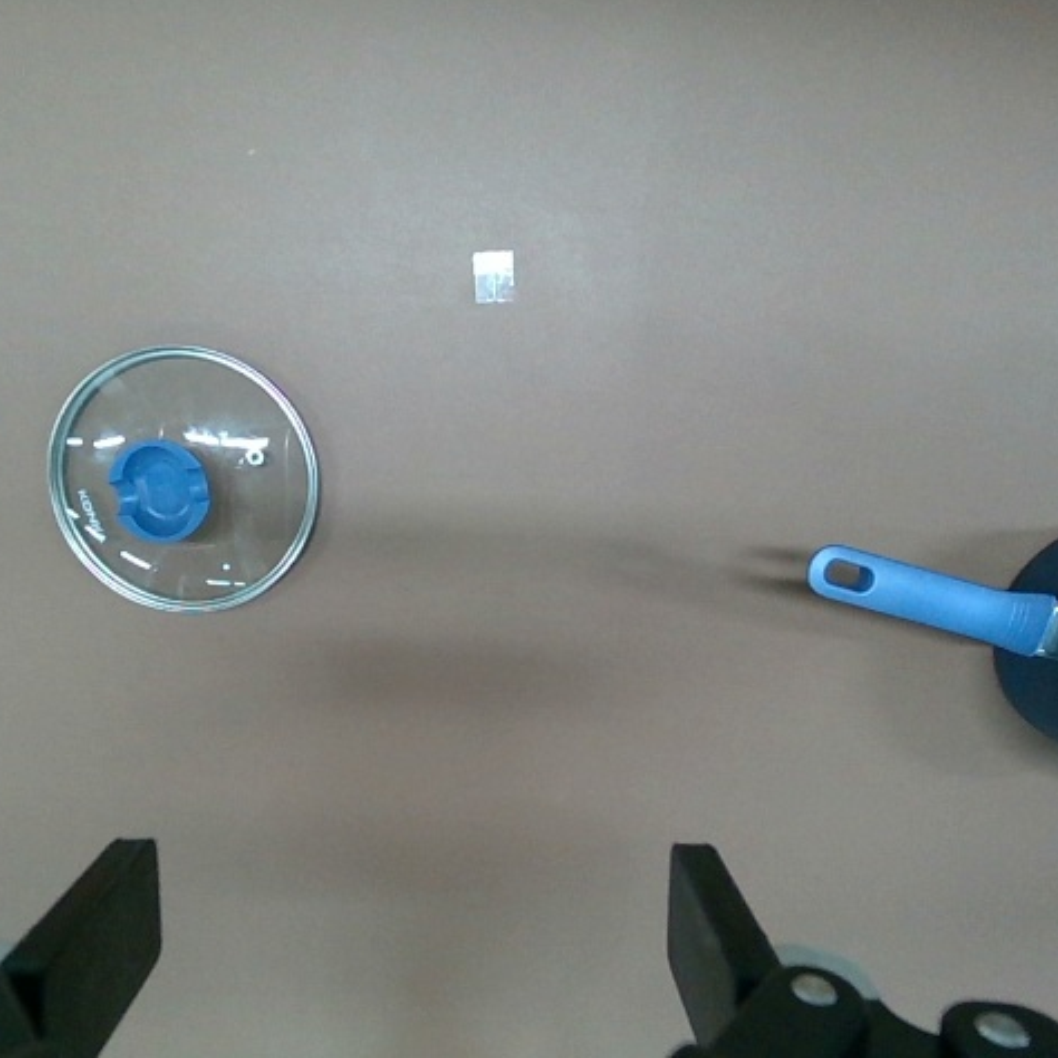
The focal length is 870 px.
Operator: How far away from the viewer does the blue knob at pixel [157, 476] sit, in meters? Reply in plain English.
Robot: Along the camera's viewing axis, the blue knob at pixel [157, 476] is 0.51 meters out.
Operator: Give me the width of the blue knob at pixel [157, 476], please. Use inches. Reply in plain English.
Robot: A grasp on the blue knob at pixel [157, 476] requires a jaw opening of about 2 inches.
